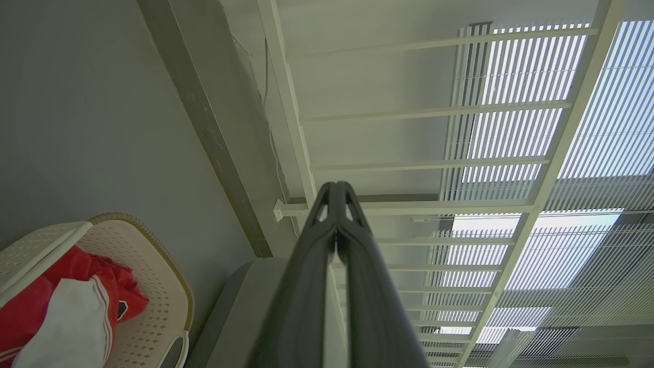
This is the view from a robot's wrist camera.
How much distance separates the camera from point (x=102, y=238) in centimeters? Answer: Roughly 36.7 centimeters.
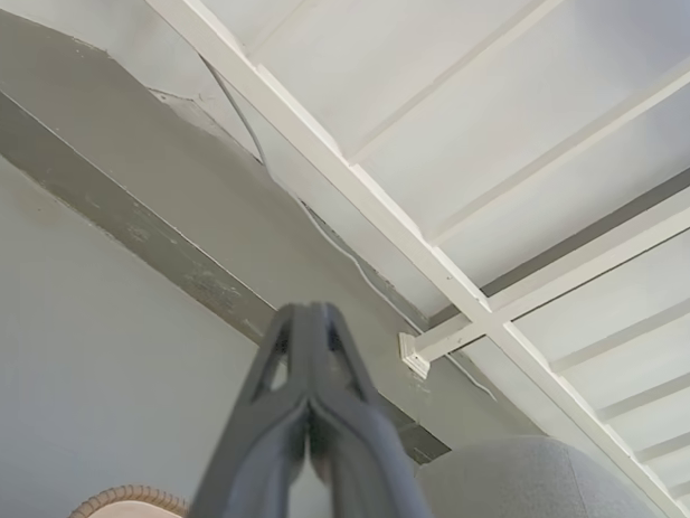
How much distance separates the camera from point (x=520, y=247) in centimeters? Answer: Roughly 117.4 centimeters.
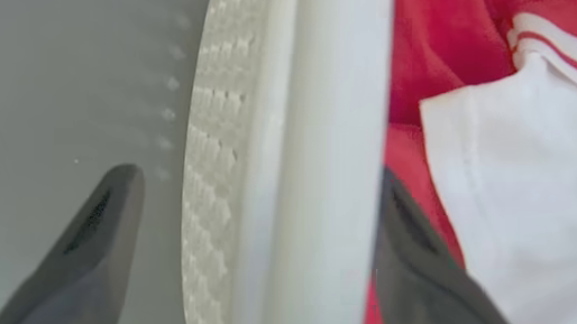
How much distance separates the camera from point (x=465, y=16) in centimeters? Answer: Roughly 16.5 centimeters.
